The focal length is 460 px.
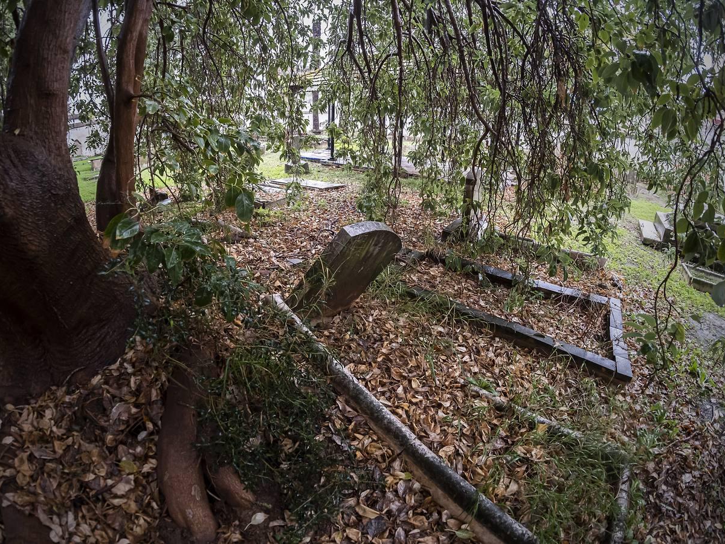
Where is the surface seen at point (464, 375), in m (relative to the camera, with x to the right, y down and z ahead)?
(0.72, 0.73, 3.31)

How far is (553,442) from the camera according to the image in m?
2.81

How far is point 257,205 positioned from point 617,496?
4.67 meters

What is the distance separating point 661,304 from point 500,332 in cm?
248

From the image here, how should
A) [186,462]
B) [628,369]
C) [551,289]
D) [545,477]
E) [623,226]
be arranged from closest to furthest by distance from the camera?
[186,462] → [545,477] → [628,369] → [551,289] → [623,226]

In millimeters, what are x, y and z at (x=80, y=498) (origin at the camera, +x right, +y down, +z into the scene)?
(-1285, 1029, 2049)

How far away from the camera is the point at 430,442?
270 centimetres

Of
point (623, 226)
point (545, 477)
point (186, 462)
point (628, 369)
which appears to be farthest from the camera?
point (623, 226)

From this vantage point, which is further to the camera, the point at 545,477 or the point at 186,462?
the point at 545,477

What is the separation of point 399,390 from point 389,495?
75 centimetres

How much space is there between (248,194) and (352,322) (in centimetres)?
172

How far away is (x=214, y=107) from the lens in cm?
453

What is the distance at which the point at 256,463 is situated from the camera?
2.20m

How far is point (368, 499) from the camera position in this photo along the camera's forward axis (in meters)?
2.36

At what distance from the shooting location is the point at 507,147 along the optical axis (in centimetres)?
347

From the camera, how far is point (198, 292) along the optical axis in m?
2.18

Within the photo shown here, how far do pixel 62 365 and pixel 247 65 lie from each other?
11.5 ft

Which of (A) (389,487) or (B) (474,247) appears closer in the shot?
(A) (389,487)

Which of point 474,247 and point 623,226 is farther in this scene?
point 623,226

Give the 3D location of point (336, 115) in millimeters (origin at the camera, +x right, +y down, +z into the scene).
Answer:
(-689, -4058, 11928)

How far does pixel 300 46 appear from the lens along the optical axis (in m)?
4.85

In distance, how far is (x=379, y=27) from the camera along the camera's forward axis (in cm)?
469

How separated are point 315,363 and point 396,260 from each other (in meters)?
2.25
